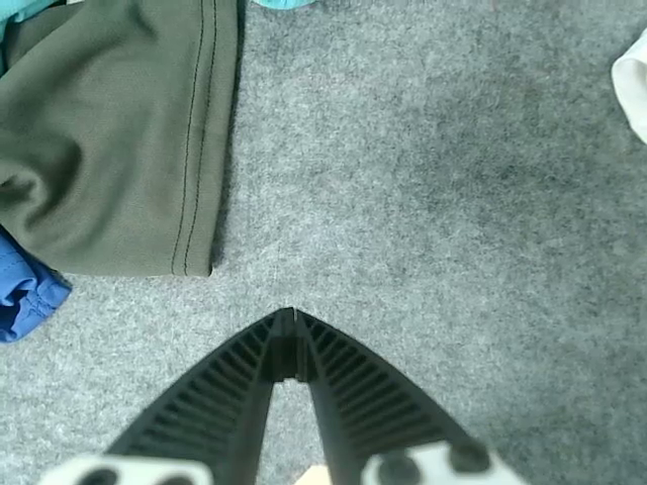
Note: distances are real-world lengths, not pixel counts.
1. Next, the distance between pixel <235, 214> and pixel <176, 395>. A rough figure will do.
roughly 15 centimetres
2. How far are pixel <59, 308> and pixel <396, 403> from each other? A rough figure will do.
roughly 23 centimetres
3. How far off is pixel <235, 214> from whoever took this picture? A rough figure will do.
roughly 24 centimetres
4. How much farther into the scene does pixel <590, 258> lie than pixel <176, 395>? A rough figure will do.
roughly 12 centimetres
